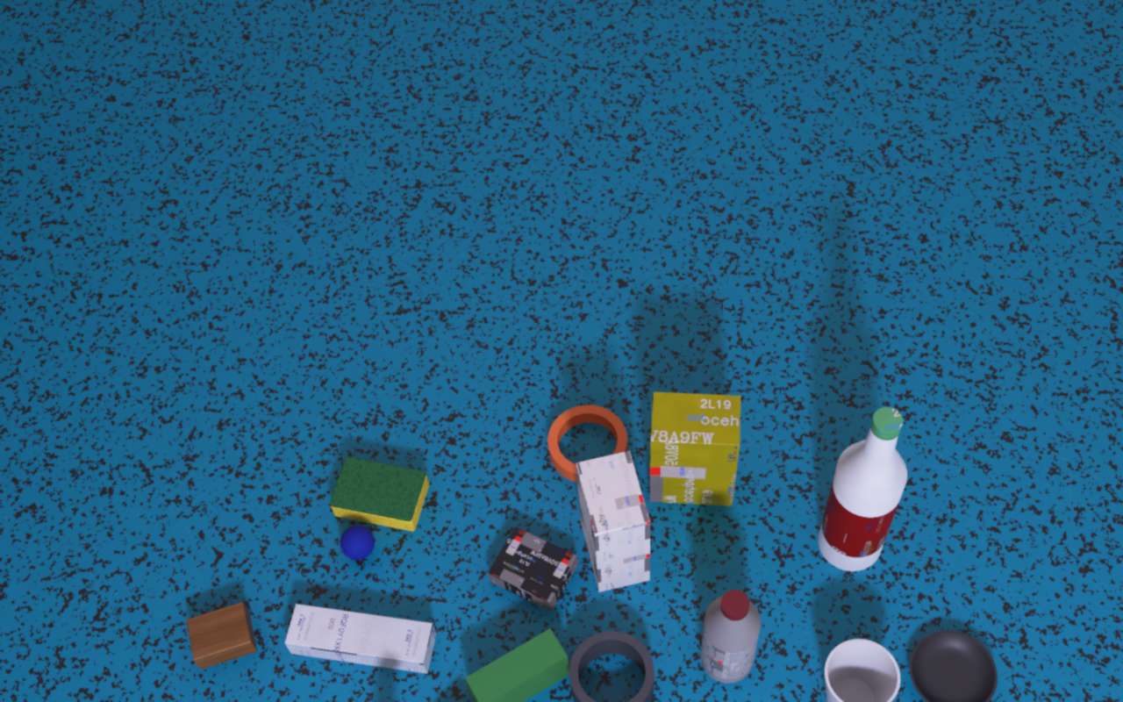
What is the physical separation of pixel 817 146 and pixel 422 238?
59.0cm

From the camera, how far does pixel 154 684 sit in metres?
1.574

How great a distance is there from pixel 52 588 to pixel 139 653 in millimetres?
150

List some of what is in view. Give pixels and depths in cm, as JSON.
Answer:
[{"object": "bottle", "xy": [864, 496], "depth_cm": 144.5}]

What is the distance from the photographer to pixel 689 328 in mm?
1801

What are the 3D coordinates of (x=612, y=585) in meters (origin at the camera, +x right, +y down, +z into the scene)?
(0.061, 0.280, 1.599)

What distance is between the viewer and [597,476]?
150.5 centimetres

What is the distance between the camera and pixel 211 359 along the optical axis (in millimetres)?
1814

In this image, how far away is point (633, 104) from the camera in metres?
2.021

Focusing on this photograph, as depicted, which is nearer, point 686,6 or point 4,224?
point 4,224

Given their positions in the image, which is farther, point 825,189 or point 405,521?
point 825,189

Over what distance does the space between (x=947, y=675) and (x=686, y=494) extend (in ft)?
1.196

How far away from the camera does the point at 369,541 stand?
1.622 metres

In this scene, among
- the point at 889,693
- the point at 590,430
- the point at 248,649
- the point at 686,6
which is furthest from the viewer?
the point at 686,6

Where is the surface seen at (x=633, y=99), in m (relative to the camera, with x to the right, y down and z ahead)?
(0.108, -0.380, 2.026)

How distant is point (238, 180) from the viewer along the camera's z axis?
198.1cm

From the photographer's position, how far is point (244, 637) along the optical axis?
1564 mm

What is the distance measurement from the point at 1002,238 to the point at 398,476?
0.889 metres
